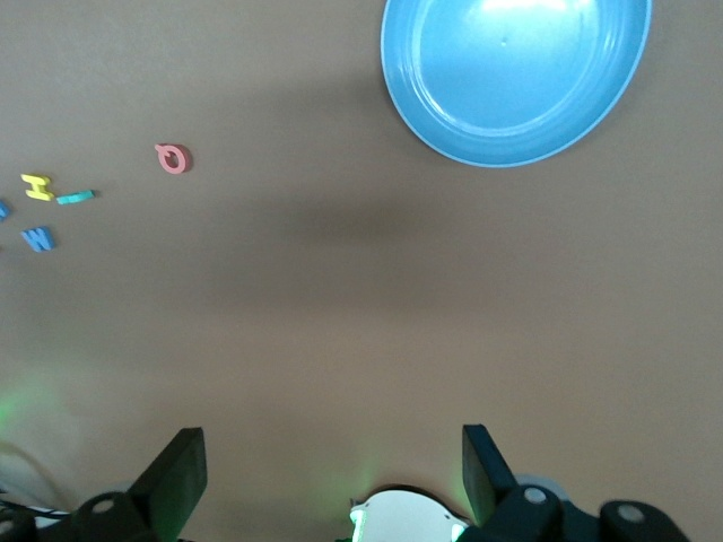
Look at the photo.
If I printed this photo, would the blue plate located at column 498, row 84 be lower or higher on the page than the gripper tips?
higher
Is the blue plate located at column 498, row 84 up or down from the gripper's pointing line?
up
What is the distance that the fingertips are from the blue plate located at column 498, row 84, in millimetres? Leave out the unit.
327
